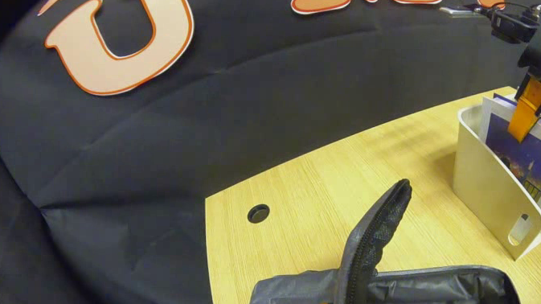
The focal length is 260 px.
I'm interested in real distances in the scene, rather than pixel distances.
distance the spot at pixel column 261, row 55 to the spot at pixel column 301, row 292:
52 cm
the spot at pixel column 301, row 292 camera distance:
36 cm
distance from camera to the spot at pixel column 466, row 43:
54 cm
